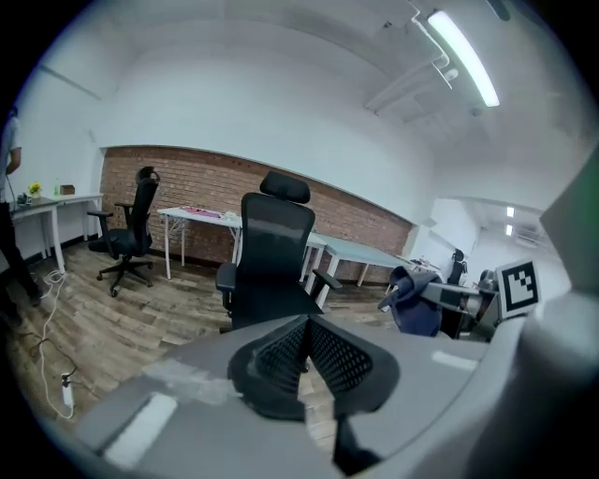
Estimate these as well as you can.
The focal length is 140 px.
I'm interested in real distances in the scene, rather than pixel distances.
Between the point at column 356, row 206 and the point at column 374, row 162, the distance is 70 cm.
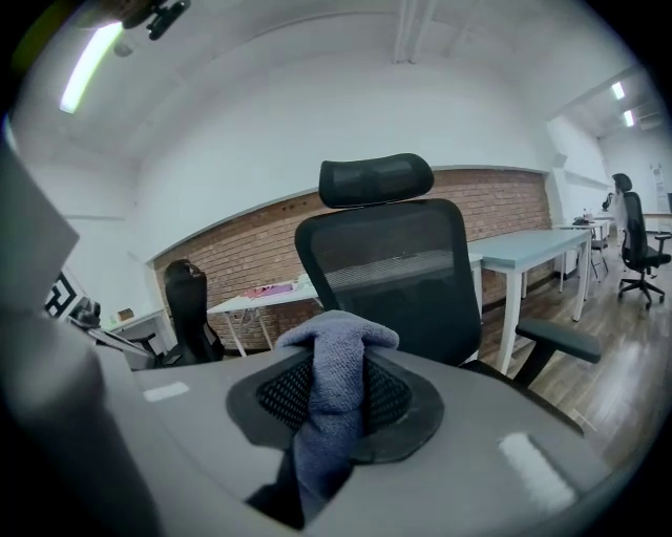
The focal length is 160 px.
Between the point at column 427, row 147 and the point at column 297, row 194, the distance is 112 cm.
